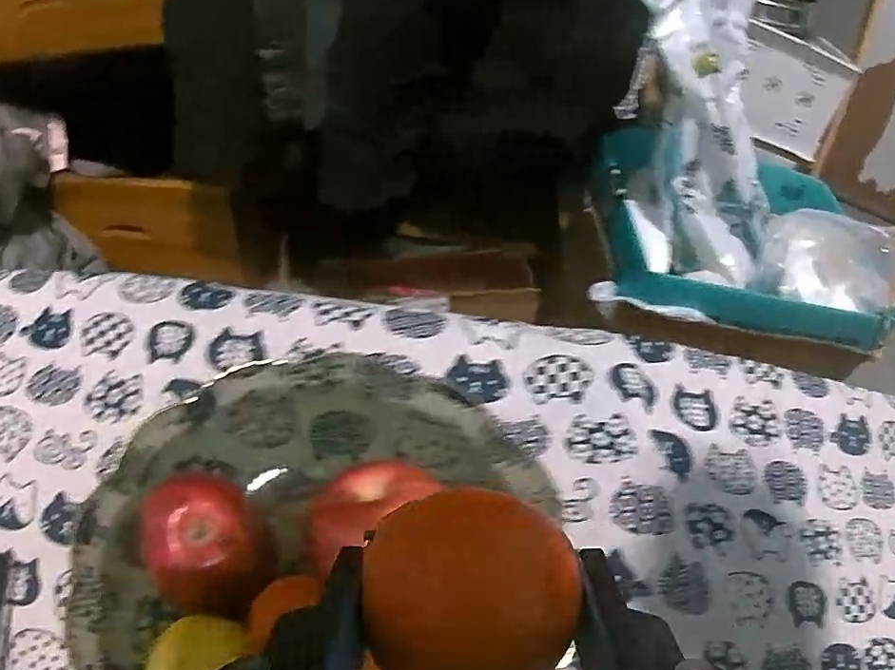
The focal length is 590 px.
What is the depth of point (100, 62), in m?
0.639
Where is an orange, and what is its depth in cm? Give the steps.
Location: (473, 586)
Opposite edges: (361, 597), (579, 606)
Size in pixels = sqrt((579 - 361)**2 + (606 - 597)**2) = 218 px
Real size ~ 3.8 cm
Depth = focal length * real size / size in pixels = 590 * 3.8 / 218 = 10.3 cm
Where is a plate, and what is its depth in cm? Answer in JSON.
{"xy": [278, 428], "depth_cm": 33.7}
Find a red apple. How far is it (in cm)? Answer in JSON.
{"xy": [204, 544], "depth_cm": 23.8}
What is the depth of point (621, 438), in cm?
33.6
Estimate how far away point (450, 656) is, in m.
0.093
